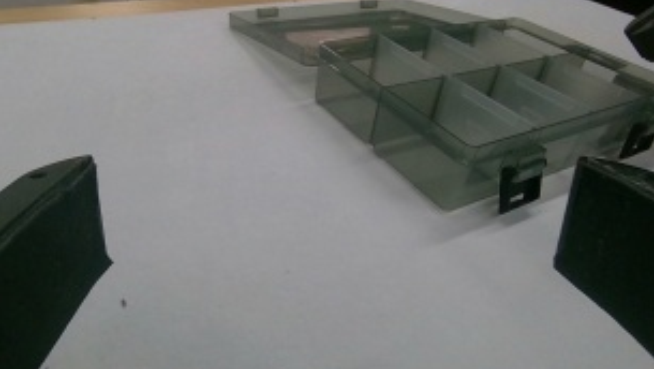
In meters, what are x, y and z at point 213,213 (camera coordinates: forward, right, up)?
(0.216, -0.054, -0.014)

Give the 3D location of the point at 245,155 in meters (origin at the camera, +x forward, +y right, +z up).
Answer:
(0.256, -0.046, 0.016)

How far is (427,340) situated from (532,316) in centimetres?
4.9

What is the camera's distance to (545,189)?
0.274 metres

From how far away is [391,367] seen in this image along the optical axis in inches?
6.73

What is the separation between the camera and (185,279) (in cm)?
18.5

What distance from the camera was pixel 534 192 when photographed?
24.8cm

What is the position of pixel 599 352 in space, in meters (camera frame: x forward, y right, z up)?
(0.193, 0.104, -0.065)

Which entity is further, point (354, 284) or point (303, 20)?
point (303, 20)

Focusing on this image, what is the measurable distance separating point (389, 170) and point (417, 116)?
0.040 metres

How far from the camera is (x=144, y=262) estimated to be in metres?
0.188

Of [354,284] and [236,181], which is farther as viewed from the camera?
[236,181]

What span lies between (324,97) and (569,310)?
0.579 feet

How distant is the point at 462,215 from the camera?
0.797ft

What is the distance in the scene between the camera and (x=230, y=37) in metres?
0.381

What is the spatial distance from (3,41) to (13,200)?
34.2 centimetres

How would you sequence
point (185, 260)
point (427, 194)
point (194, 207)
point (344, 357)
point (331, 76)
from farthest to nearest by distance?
point (331, 76) → point (427, 194) → point (194, 207) → point (185, 260) → point (344, 357)

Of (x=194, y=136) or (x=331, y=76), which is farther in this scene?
(x=331, y=76)

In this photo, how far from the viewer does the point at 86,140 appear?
24.5 cm

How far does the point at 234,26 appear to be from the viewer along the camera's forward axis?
0.385m

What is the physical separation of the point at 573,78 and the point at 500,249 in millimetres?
150

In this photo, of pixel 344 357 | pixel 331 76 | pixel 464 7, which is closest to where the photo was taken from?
pixel 344 357

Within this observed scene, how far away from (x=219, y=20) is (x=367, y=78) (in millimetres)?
210
